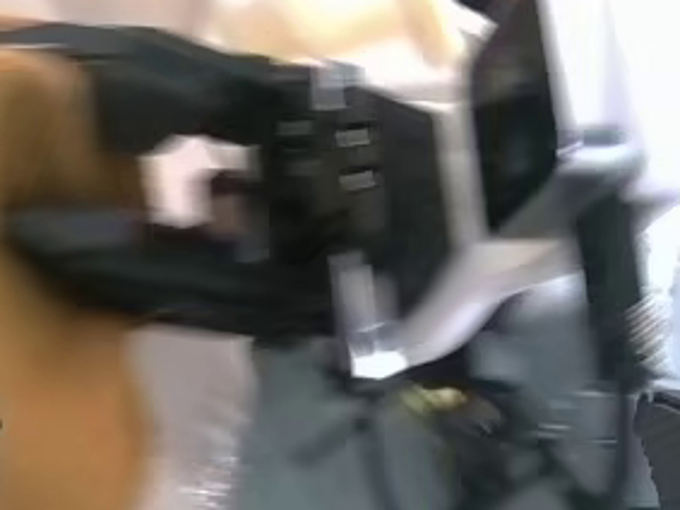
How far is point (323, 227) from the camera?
0.688 ft

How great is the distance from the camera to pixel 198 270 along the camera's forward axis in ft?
0.644

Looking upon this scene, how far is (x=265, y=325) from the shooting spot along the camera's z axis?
0.210 metres

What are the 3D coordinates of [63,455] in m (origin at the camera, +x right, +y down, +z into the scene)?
(-0.051, 0.037, 0.170)

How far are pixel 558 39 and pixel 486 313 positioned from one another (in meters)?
0.078

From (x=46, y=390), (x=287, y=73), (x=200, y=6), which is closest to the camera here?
(x=46, y=390)

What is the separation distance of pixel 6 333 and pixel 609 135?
0.364ft

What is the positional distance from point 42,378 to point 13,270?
21 millimetres

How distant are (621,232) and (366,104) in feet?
0.216

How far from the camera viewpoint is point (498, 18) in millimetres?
194

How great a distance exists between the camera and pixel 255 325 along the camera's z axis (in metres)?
0.209

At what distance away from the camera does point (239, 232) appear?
216 mm

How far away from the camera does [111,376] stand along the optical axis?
0.633 ft

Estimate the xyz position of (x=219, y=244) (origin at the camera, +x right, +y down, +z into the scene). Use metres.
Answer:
(-0.027, -0.002, 0.208)

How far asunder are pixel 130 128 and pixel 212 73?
0.074ft

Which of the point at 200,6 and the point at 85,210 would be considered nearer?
the point at 85,210

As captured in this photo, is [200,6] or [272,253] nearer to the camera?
[272,253]

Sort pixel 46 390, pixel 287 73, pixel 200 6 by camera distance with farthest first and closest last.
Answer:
pixel 200 6 > pixel 287 73 > pixel 46 390

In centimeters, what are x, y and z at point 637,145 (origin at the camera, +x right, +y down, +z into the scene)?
(5.1, -1.9, 17.4)

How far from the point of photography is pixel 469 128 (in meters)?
0.211

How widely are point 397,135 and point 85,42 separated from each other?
0.071 m

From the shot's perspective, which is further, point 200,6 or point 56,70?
point 200,6

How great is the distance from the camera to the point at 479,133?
0.673 ft
